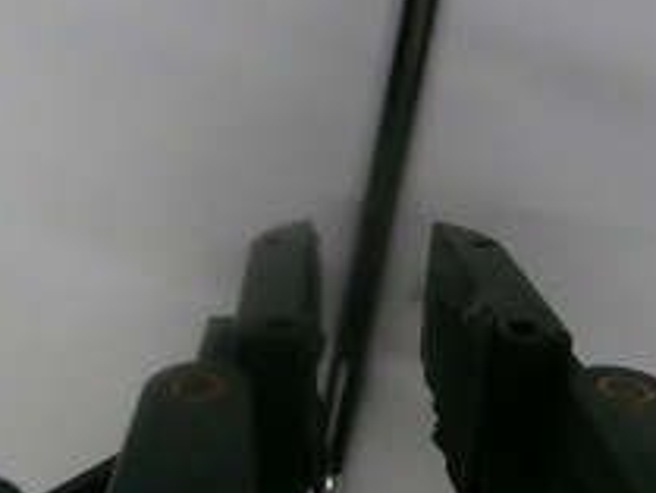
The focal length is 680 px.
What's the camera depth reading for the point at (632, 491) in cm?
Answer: 5.6 centimetres
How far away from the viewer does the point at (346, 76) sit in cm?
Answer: 11.3 centimetres
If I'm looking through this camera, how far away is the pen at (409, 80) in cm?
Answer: 11.3 centimetres
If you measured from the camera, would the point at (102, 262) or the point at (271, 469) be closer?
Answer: The point at (271, 469)
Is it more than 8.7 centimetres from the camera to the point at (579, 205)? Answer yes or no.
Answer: Yes
